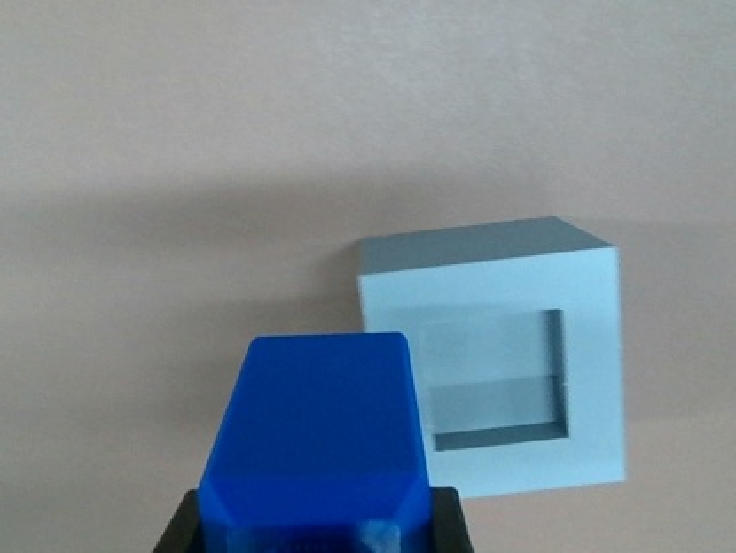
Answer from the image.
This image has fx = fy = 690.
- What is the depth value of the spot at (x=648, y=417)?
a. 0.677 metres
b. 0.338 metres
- b
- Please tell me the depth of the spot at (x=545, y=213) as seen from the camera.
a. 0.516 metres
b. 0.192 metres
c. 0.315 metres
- c
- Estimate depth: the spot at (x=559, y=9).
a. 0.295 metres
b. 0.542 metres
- a
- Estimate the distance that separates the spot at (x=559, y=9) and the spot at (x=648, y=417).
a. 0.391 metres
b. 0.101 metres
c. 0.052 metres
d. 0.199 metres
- d
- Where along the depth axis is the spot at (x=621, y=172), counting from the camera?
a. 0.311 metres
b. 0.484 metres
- a
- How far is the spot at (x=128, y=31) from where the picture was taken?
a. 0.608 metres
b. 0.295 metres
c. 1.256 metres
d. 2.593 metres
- b
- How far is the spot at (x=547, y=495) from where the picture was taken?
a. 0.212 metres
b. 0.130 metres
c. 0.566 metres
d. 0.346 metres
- d
